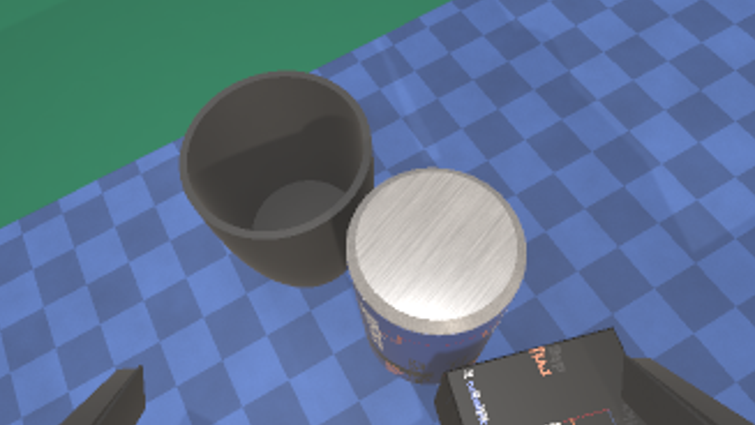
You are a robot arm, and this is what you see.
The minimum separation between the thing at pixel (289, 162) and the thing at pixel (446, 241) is 1 cm.
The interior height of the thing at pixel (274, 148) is 9 cm.
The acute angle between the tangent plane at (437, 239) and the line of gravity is 90°.
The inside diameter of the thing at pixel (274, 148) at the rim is 8 cm.
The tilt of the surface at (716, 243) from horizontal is 0°.
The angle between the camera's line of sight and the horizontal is 65°.
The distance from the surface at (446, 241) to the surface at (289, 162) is 16 cm.
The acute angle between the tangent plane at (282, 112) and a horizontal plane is 88°.
